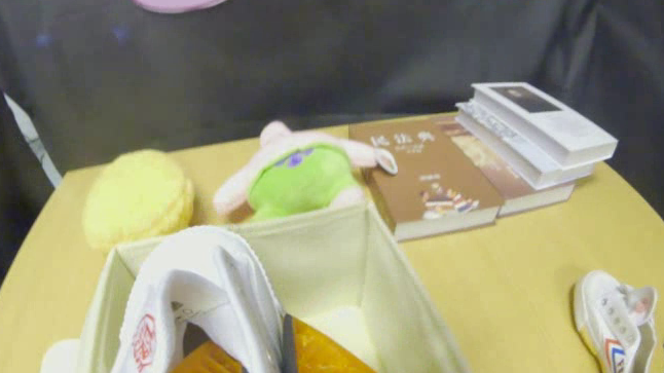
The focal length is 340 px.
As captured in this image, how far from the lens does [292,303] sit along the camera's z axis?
0.294m

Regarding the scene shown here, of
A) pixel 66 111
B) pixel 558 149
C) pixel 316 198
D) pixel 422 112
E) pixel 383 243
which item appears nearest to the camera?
pixel 383 243

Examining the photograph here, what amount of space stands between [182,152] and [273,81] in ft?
0.886

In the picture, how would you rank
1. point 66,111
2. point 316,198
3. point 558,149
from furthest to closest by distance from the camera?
point 66,111, point 558,149, point 316,198

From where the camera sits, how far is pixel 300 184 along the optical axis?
38.4 cm

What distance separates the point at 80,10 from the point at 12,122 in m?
0.339

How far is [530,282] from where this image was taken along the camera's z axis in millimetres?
365

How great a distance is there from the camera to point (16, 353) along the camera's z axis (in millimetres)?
230

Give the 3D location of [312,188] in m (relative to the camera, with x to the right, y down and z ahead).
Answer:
(-0.021, 0.003, 0.386)

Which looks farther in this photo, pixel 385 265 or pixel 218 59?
pixel 218 59

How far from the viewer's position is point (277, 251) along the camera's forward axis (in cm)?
23.9

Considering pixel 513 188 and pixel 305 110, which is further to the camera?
pixel 305 110

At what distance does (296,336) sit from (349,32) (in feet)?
2.355

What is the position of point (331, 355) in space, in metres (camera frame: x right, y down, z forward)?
(0.002, 0.069, 0.107)

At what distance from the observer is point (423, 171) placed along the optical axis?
494 millimetres

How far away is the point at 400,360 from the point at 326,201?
22.5cm

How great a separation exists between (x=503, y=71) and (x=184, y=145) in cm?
86.6

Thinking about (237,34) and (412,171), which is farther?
(237,34)

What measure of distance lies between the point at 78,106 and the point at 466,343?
0.885 m

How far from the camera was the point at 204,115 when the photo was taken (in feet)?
2.354

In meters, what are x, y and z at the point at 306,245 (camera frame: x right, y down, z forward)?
(-0.018, 0.049, 0.243)

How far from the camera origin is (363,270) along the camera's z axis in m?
0.283

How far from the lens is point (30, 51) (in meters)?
0.462
